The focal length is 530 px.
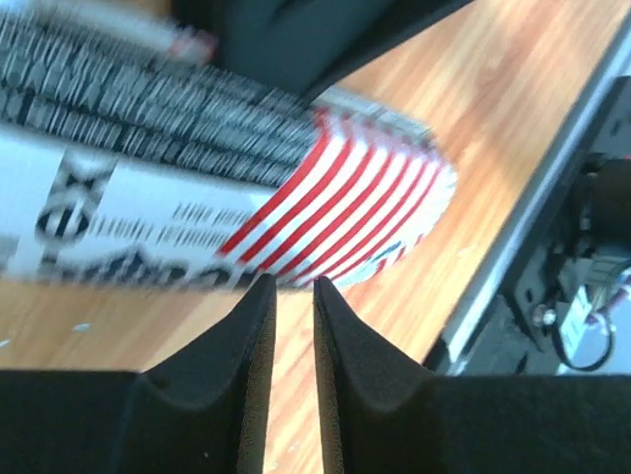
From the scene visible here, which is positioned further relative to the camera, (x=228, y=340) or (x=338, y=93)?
(x=338, y=93)

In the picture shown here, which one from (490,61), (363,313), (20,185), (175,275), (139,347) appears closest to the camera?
(20,185)

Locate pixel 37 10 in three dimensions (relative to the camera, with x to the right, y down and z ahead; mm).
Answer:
(-49, -39, 88)

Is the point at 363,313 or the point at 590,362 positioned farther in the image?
the point at 590,362

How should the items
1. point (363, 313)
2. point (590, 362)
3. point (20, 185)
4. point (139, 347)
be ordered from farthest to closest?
point (590, 362) → point (363, 313) → point (139, 347) → point (20, 185)

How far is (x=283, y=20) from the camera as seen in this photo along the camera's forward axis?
109 mm

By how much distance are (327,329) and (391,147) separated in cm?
6.2

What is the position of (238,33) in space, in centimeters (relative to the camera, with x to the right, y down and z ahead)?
(-1.6, -4.2, 10.6)

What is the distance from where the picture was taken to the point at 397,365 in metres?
0.086

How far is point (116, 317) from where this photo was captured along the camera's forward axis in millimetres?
157

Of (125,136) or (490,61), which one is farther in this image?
(490,61)

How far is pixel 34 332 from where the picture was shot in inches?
5.58

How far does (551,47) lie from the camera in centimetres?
30.8

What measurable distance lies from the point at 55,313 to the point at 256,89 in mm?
86

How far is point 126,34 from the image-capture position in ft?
0.330

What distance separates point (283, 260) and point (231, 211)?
0.027 m

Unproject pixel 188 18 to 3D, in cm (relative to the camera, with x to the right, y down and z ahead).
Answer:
(-3.5, -6.0, 14.0)

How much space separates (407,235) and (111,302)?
0.092m

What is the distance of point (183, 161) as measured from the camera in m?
0.108

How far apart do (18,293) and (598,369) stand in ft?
1.331

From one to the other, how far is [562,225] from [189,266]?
0.882 feet

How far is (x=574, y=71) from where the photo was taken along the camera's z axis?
331mm

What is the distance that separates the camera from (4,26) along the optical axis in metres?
0.082
